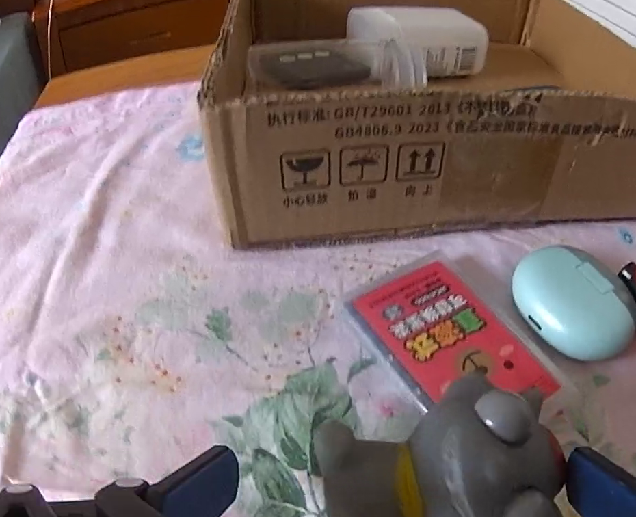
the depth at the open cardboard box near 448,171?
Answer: 216 mm
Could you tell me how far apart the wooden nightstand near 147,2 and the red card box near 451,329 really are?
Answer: 1030 mm
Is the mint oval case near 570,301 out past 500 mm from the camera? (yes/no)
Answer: No
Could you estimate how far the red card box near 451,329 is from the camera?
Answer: 190 mm
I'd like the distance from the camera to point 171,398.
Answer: 184 mm
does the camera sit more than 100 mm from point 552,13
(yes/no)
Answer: Yes
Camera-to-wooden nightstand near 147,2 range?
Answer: 936 mm
